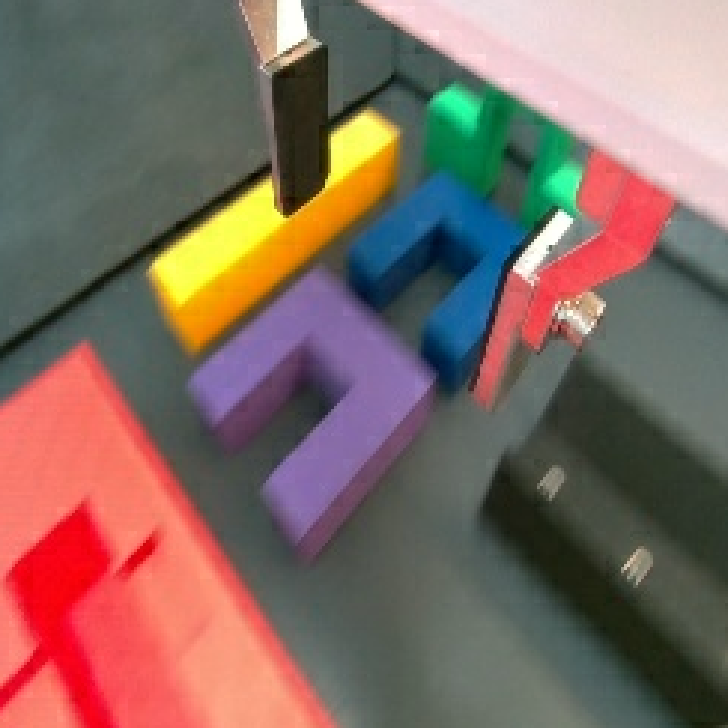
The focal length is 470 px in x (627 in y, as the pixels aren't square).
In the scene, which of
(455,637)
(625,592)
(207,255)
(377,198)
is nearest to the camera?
(625,592)

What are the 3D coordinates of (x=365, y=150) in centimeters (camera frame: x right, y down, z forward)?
(0.1, -12.2, 35.7)

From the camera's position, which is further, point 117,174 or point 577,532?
point 117,174

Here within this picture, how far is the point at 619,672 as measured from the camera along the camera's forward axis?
22.5 centimetres

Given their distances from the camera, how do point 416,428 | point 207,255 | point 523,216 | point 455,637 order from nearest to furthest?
1. point 455,637
2. point 416,428
3. point 207,255
4. point 523,216

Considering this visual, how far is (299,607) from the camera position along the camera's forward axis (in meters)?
0.23

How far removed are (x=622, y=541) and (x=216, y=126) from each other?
1.169 ft

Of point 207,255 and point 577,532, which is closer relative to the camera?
point 577,532

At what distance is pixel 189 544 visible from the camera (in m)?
0.19

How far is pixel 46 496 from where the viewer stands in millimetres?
202

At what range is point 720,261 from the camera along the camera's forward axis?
1.119 feet

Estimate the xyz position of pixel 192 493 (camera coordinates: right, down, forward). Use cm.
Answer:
(-9.7, 5.5, 26.3)

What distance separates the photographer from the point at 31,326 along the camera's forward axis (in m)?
0.32

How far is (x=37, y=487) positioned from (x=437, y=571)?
193 millimetres

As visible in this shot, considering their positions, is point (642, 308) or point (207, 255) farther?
point (642, 308)

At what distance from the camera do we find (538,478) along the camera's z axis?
10.46 inches

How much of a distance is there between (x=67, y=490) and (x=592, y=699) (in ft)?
0.83

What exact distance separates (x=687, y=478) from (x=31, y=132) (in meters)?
0.42

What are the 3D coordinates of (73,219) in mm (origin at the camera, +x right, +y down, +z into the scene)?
(-202, -75, 319)

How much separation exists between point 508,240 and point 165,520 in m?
0.25

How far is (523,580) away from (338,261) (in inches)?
8.17

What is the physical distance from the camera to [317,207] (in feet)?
1.10

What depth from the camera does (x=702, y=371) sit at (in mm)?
312
